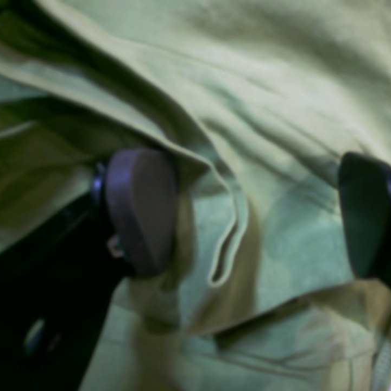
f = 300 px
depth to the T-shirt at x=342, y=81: 4 inches
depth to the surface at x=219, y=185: 4 inches
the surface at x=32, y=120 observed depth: 4 inches
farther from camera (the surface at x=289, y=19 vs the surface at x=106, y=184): the surface at x=289, y=19
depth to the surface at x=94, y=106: 4 inches
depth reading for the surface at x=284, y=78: 4 inches
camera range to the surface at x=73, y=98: 4 inches
